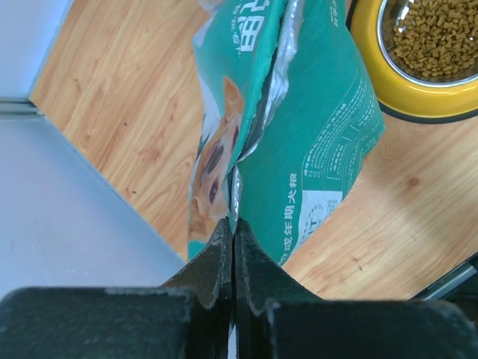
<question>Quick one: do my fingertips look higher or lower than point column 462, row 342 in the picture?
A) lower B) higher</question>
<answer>B</answer>
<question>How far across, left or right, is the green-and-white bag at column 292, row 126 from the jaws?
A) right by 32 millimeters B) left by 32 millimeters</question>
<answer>A</answer>
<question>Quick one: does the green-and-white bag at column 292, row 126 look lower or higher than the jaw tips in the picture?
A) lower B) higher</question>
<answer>B</answer>
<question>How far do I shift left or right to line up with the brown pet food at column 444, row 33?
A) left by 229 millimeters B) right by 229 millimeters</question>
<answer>B</answer>
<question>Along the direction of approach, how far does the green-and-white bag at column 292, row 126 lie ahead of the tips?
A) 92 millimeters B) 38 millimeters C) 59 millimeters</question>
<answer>C</answer>
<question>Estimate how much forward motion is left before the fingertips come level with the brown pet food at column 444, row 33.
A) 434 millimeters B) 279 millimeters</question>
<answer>B</answer>
